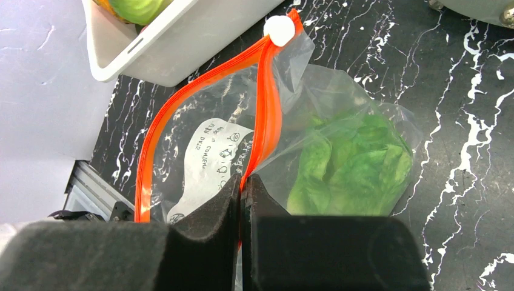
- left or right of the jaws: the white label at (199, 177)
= left
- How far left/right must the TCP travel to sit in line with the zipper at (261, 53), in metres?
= right by 0.012
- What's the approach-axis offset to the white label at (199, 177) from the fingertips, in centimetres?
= 2.1
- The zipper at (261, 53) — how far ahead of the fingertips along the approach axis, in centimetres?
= 5.5
